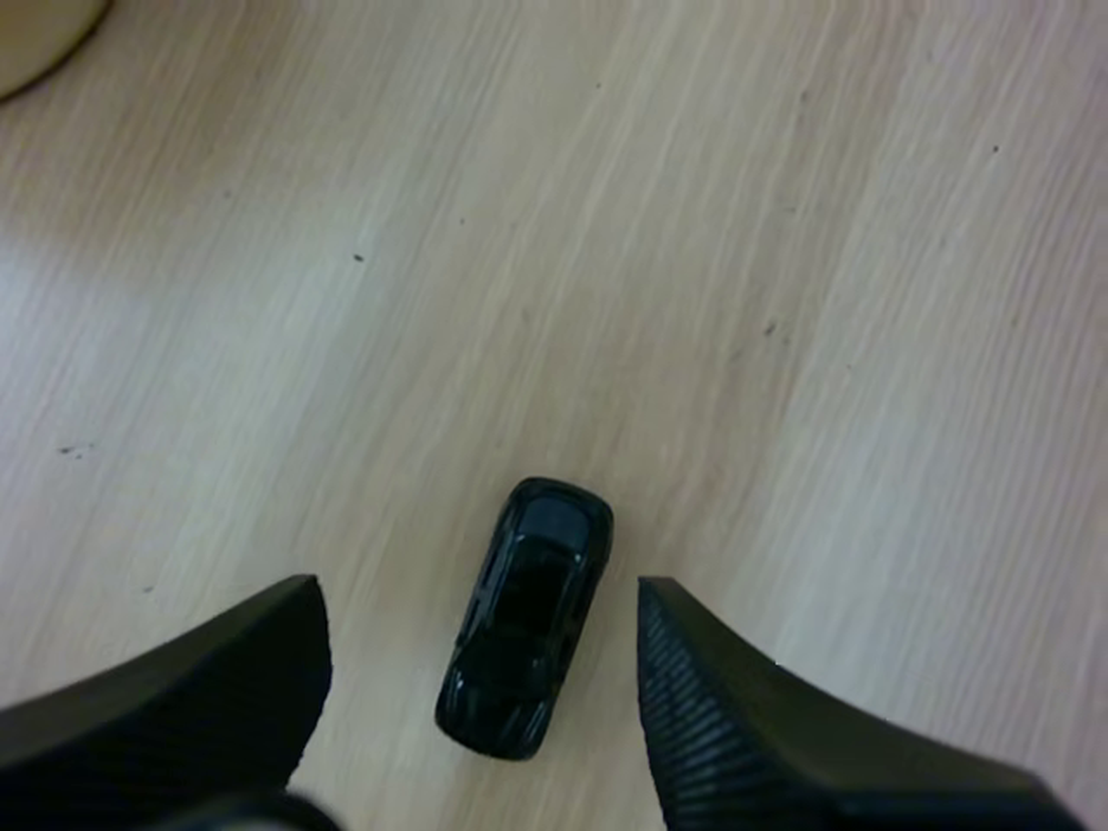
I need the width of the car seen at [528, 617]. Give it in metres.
Around 0.027 metres

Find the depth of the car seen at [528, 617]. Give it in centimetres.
Around 15.4 centimetres

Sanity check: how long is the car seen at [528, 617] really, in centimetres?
Around 6.5 centimetres

